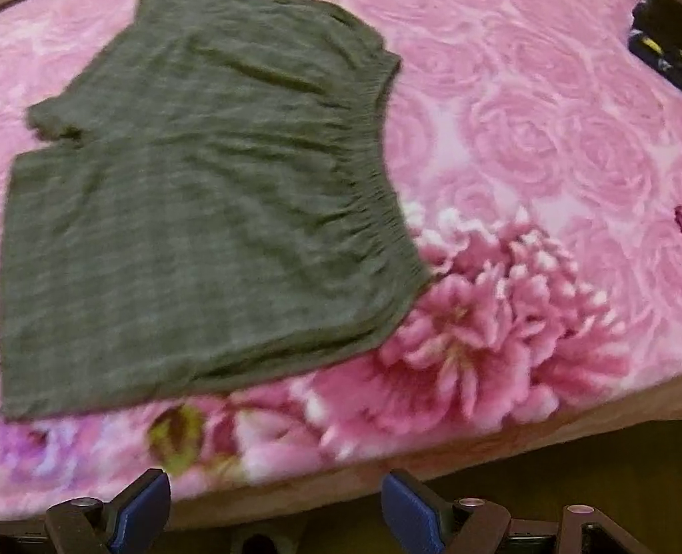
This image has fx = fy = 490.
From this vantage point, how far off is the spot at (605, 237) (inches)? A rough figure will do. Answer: I'd estimate 16 in.
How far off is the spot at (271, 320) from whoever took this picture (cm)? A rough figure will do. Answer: 36 cm.
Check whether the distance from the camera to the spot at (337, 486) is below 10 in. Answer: no
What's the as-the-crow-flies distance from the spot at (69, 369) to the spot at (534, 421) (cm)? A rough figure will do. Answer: roughly 37 cm
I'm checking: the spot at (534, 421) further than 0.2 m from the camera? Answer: yes
